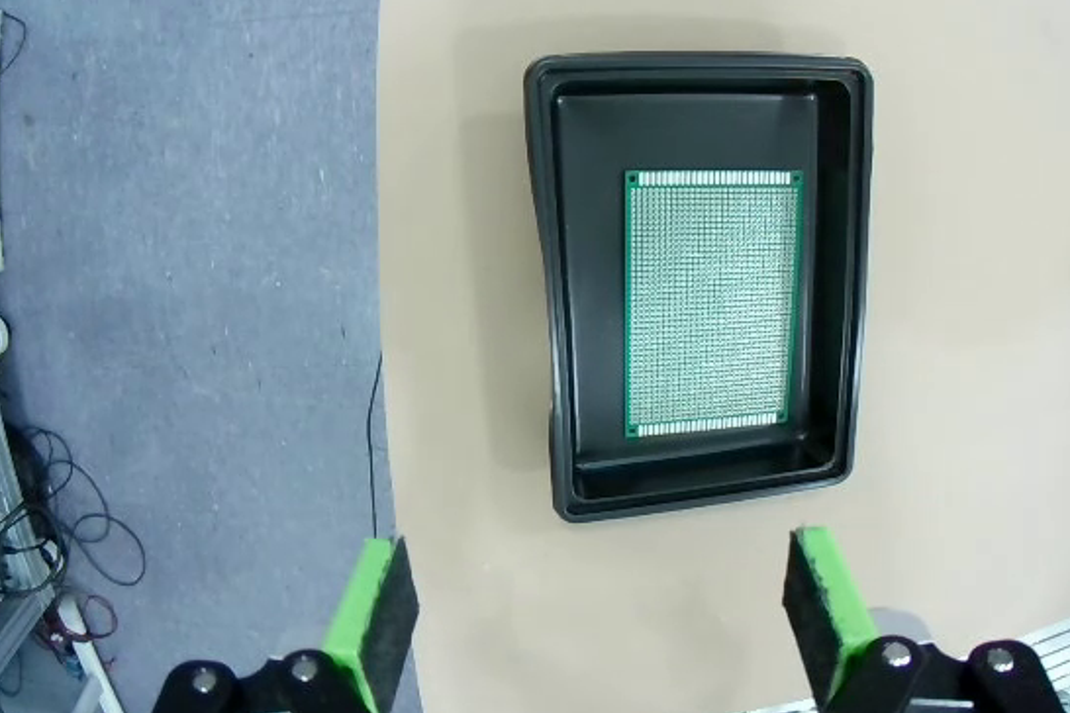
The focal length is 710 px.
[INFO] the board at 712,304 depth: 30.7 cm
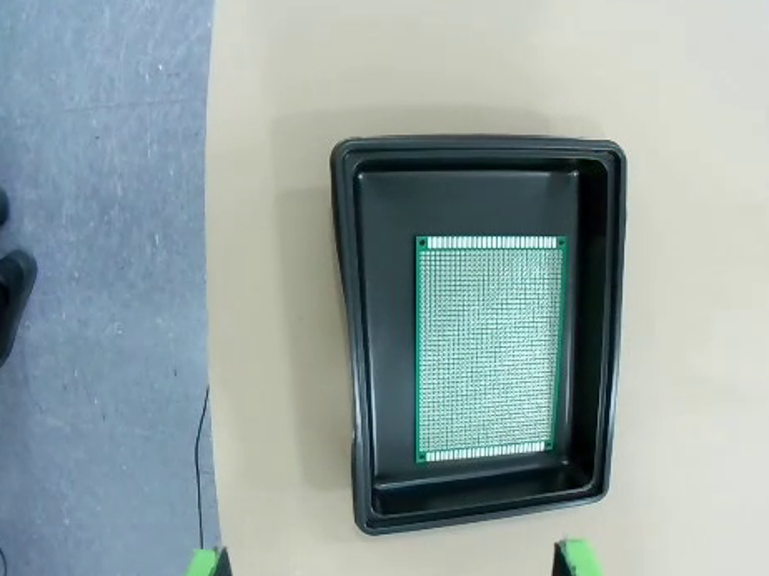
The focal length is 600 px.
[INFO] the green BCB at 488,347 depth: 30.7 cm
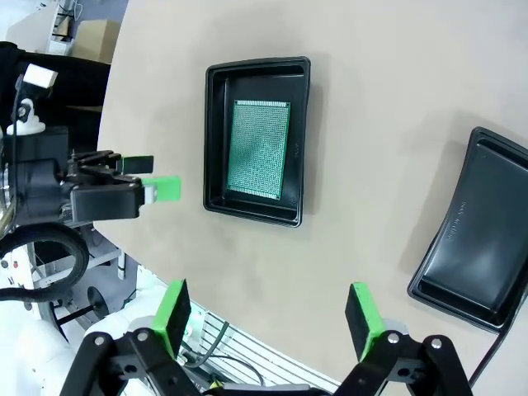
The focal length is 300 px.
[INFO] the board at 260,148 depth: 36.5 cm
